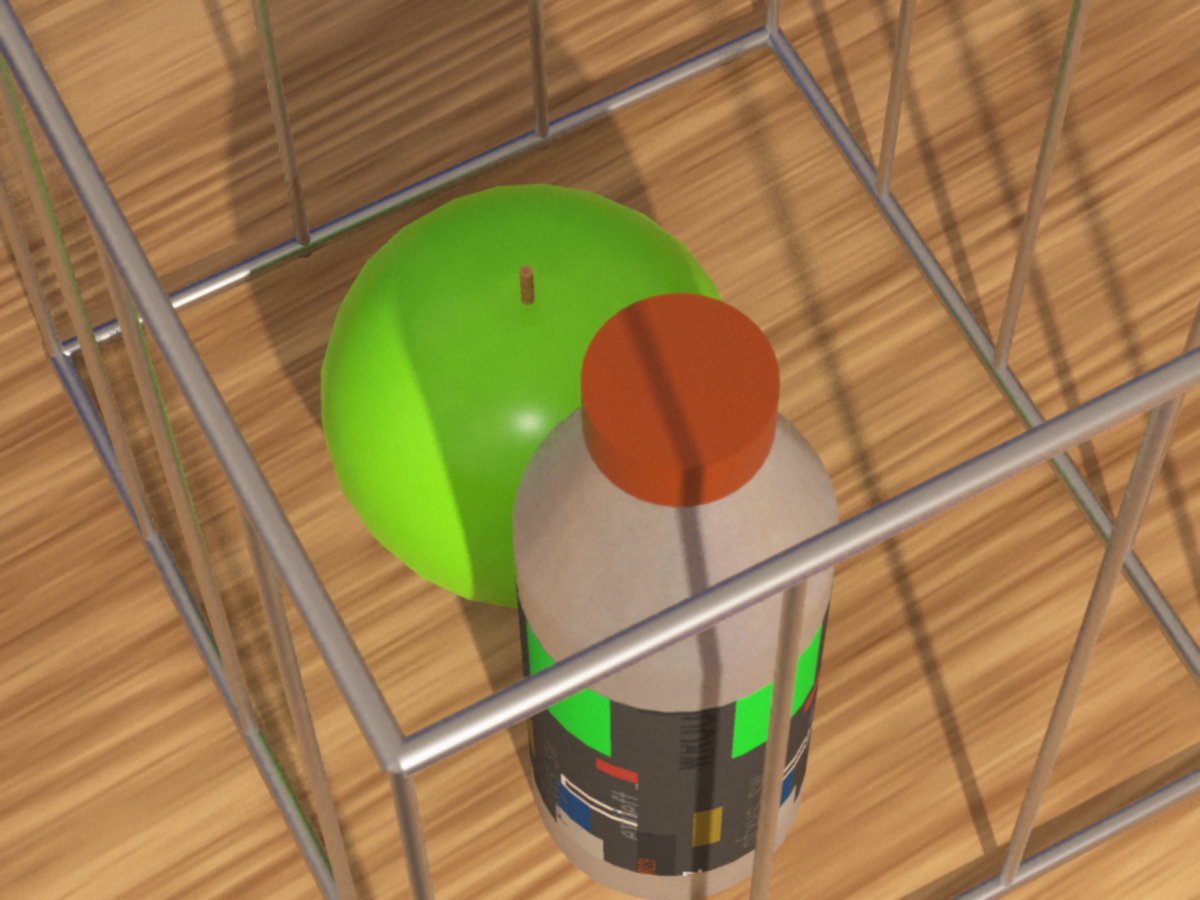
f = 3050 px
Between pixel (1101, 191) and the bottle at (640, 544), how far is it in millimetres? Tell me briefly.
Straight line: 228 mm.

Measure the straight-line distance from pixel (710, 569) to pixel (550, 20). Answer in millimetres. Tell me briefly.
Looks like 240 mm.

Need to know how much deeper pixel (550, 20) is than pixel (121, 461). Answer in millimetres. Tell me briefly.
It's 95 mm deeper.

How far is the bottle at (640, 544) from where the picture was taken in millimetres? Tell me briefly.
473 mm from the camera.

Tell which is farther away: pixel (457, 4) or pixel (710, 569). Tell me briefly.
Probably pixel (457, 4).

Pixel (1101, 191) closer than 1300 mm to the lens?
Yes.

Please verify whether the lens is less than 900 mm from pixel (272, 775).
Yes.

